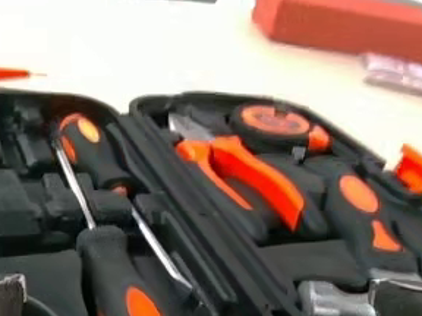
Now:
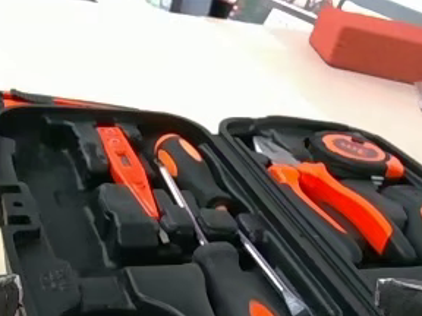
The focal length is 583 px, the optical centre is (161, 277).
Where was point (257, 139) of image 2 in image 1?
[172, 117]
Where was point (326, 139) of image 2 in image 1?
[245, 113]
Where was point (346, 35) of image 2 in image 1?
[287, 9]
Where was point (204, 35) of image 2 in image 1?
[143, 15]
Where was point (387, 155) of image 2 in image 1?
[311, 126]
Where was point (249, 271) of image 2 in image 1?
[141, 256]
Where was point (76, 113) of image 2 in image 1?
out of view
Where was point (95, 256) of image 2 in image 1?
out of view
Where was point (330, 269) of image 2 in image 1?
[226, 249]
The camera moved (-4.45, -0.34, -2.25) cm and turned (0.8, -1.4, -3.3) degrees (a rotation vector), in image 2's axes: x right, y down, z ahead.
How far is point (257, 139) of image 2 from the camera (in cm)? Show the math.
Match in image 1: (172, 117)
Lens distortion: small
Without the rotation = (172, 117) rotated by (-0.8, 1.4, 3.3) degrees = (195, 127)
Parallax in x = 195 − 257 = -62 px
Pixels from centre = 195 − 161 = 34 px
Depth = (focal length × move right − pixels from centre × move ahead) ÷ parallax = (583 × (-4.45) − 34 × (-2.25)) ÷ (-62) = (-2594.35 − (-76.5)) ÷ (-62) = -2517.85 ÷ (-62) = 40.6 cm
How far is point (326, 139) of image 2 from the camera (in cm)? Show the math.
Match in image 1: (245, 113)
Lens distortion: small
Without the rotation = (245, 113) rotated by (-0.8, 1.4, 3.3) degrees = (268, 127)
Parallax in x = 268 − 326 = -58 px
Pixels from centre = 268 − 161 = 107 px
Depth = (focal length × move right − pixels from centre × move ahead) ÷ parallax = (583 × (-4.45) − 107 × (-2.25)) ÷ (-58) = (-2594.35 − (-240.75)) ÷ (-58) = -2353.6 ÷ (-58) = 40.6 cm
